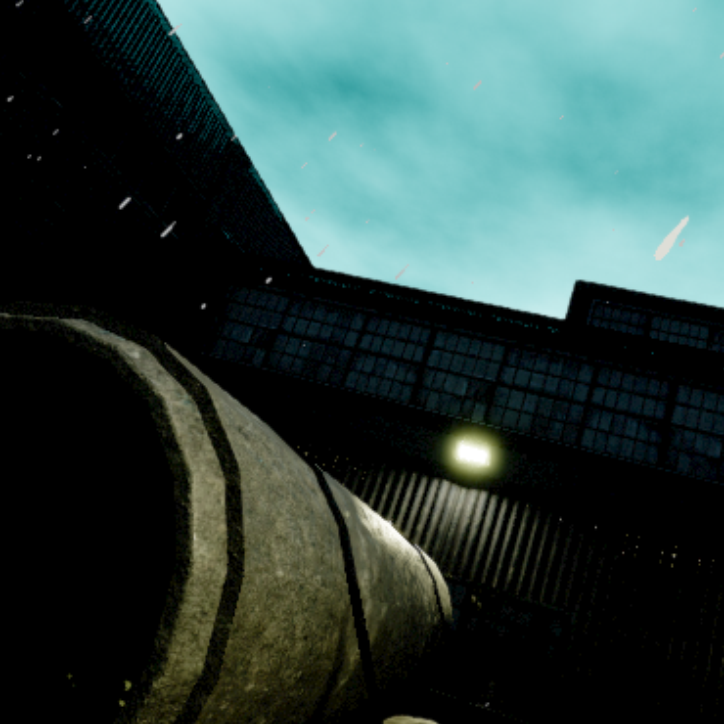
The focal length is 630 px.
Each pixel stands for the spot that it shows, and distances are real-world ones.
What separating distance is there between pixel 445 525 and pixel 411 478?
87 centimetres

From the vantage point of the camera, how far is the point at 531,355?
975 cm

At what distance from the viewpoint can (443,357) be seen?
399 inches

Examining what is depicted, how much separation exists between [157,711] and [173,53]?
20.0 meters

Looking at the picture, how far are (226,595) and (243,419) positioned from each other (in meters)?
0.75

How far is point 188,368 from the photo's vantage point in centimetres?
241

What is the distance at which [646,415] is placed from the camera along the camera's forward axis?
8.86 meters

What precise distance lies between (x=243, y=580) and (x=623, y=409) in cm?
823

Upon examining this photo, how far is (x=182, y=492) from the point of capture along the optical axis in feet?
6.72

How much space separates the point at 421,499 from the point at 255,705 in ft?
23.1

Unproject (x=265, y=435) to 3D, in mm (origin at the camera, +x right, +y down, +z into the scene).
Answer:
(-394, 328, 2735)

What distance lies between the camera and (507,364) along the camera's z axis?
32.1ft

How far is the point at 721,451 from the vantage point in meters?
8.37

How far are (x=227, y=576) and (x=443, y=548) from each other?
7184 mm

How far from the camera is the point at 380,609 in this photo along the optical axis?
144 inches

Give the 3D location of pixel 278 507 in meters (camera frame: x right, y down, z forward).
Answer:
(-0.30, 0.57, 2.41)

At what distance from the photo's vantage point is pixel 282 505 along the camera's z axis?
2.45m

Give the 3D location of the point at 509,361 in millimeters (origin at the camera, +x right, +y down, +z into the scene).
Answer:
(2394, 26, 9810)
